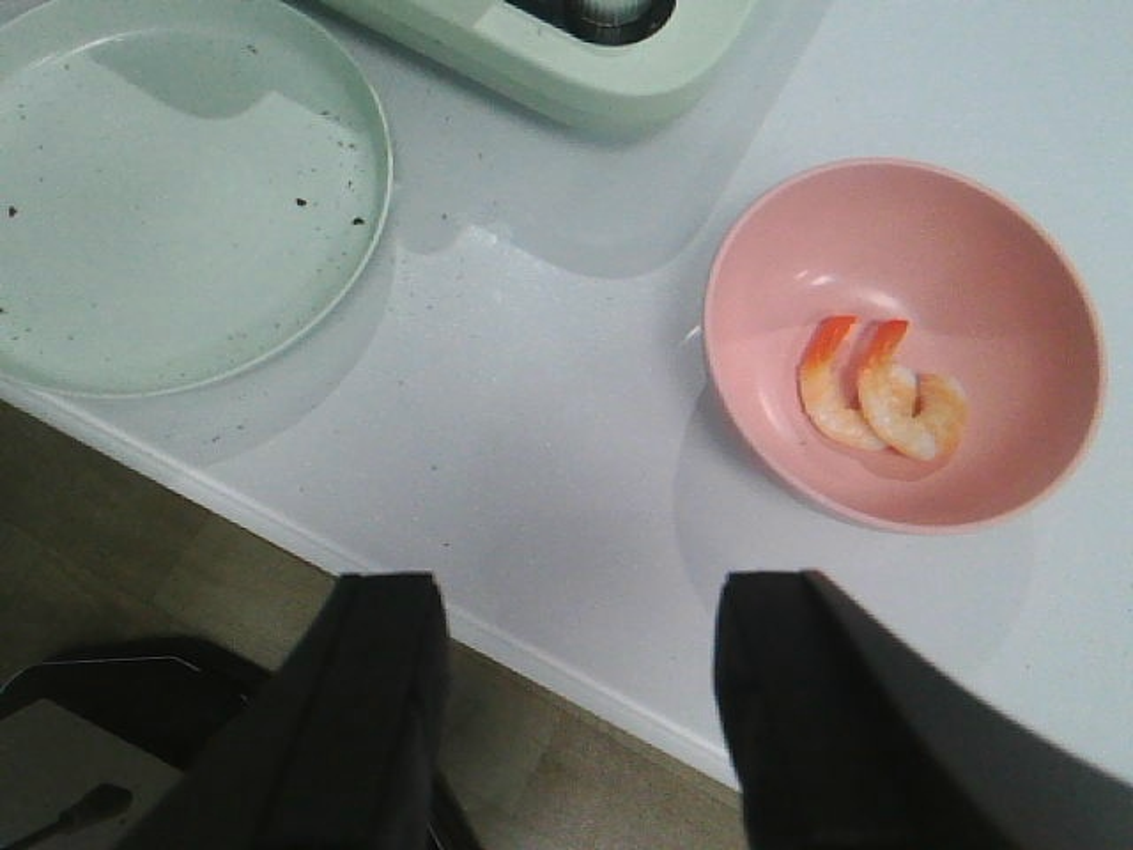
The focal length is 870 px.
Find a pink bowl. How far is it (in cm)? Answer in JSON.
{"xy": [875, 239], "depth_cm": 33.8}
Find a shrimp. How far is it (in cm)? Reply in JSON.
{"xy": [917, 411], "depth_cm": 33.2}
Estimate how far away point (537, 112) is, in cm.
38.1
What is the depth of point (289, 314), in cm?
34.0
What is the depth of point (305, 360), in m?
0.340
